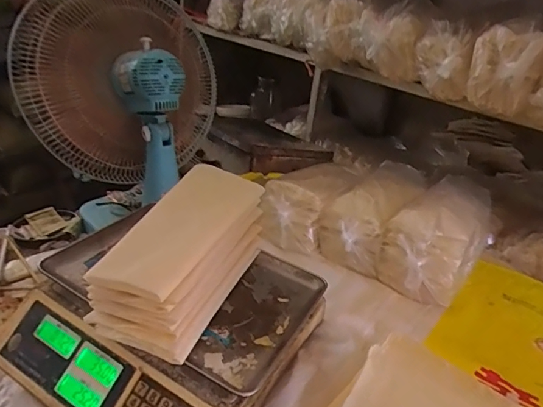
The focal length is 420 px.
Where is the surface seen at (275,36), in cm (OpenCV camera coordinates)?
(1.1, -47.2, 117.5)

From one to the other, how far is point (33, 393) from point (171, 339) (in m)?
0.20

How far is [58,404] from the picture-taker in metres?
0.48

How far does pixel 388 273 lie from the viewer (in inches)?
30.28

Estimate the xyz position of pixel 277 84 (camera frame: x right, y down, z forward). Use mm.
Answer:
(24, -444, 1552)

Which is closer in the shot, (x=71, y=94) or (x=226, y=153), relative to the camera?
(x=71, y=94)

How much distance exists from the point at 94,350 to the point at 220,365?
0.16 metres

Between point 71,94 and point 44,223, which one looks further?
point 44,223

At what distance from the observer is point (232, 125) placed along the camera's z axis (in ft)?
3.83

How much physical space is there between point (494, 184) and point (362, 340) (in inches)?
26.71

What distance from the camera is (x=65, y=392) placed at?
19.22 inches

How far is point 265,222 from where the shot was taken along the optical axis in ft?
2.77

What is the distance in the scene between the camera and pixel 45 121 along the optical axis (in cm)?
76.1

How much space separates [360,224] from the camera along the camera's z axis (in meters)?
0.77

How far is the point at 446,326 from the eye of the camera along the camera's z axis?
2.201ft

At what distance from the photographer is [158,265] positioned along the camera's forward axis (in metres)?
0.46

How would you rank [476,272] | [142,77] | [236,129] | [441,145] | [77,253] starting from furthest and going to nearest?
[441,145]
[236,129]
[476,272]
[142,77]
[77,253]

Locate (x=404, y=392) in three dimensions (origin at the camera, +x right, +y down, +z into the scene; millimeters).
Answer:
(176, 250, 552)

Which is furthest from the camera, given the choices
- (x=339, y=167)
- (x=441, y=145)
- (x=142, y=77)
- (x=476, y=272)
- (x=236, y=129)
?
(x=441, y=145)

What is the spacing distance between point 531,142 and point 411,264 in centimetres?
77.6

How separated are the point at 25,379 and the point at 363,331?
46.5 cm

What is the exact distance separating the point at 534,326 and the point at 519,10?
0.63m
